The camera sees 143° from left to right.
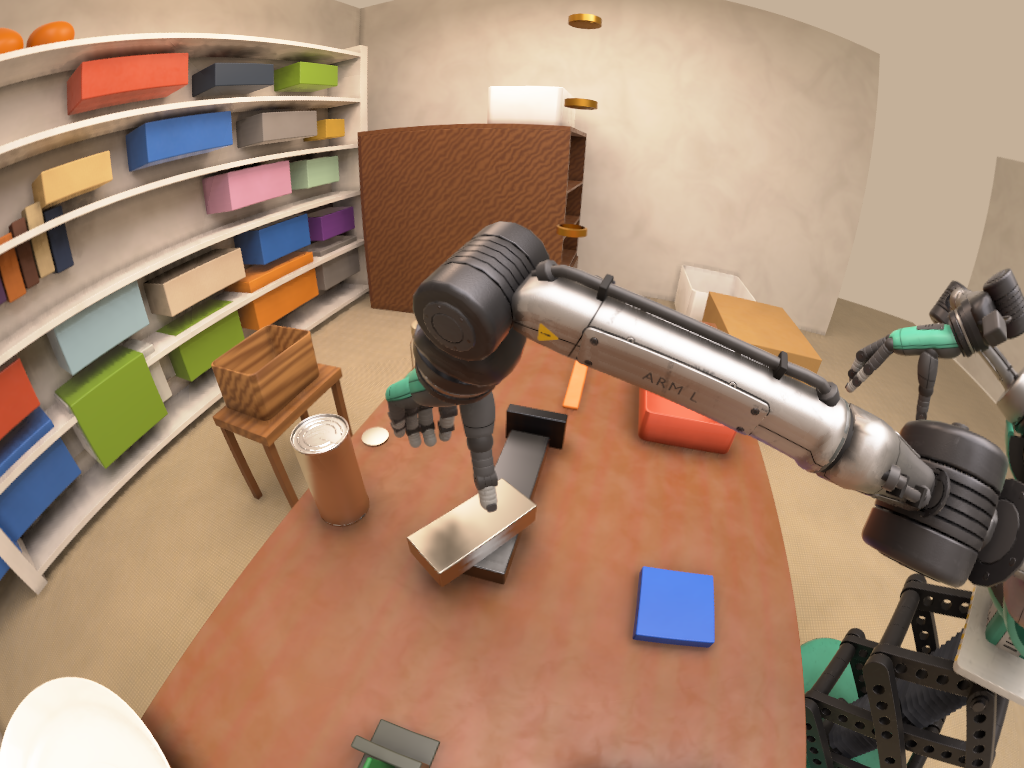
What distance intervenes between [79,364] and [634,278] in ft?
12.443

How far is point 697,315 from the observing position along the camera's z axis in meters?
2.687

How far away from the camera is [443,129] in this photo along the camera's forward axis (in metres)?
2.152

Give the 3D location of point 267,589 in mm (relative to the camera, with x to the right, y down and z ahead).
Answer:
(-287, 241, 381)

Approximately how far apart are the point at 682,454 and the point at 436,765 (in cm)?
54.5

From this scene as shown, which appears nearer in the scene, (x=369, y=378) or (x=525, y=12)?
(x=369, y=378)

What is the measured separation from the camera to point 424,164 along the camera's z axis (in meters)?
2.303

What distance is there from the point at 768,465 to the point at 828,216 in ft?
8.014

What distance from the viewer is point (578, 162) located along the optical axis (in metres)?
2.838

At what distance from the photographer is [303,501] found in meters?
0.501

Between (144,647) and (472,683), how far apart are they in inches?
55.25

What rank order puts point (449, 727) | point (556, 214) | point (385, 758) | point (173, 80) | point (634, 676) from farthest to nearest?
point (556, 214)
point (173, 80)
point (634, 676)
point (449, 727)
point (385, 758)

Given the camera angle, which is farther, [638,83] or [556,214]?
[638,83]

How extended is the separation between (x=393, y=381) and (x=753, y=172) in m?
3.089

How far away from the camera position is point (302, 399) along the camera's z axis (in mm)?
1293

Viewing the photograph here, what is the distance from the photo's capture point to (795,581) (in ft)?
3.743

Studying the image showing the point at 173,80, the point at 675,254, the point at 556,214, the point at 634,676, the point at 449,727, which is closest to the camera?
the point at 449,727

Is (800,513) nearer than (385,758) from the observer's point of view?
No

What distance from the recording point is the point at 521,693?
1.035 ft

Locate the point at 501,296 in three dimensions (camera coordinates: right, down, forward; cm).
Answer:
(-0.5, -4.1, 18.9)

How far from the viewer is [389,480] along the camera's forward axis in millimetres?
548

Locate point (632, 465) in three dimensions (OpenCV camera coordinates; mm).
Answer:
(181, 122, 590)

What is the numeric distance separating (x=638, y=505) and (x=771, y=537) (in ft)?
0.666
